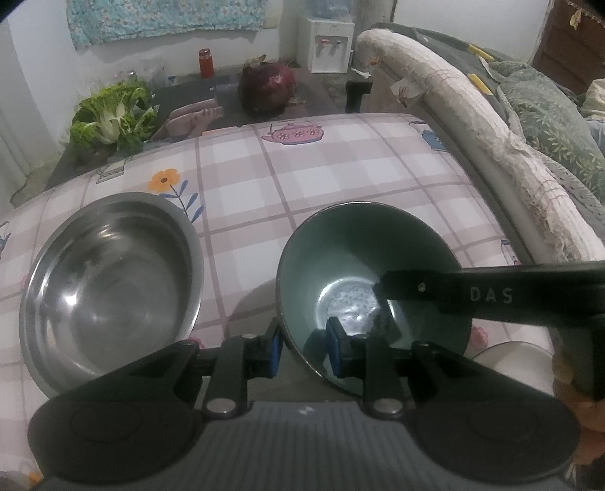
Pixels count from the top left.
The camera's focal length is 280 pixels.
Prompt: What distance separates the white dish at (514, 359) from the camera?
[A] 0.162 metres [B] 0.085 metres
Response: A

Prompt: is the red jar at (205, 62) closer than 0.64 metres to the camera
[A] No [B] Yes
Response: A

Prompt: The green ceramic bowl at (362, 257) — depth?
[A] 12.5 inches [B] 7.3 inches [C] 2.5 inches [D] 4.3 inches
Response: B

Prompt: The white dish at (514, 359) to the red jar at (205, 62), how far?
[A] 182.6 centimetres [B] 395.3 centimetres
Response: A

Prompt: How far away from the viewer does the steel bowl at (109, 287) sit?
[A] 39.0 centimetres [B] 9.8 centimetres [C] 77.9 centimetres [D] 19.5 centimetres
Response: D

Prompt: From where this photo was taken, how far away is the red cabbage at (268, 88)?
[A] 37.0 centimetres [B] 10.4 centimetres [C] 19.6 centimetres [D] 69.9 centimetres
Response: A

